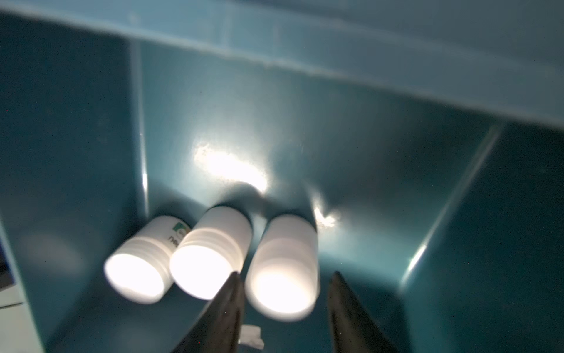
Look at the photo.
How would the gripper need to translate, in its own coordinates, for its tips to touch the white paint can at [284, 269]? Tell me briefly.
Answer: 0.000m right, 0.009m up and 0.001m forward, gripper frame.
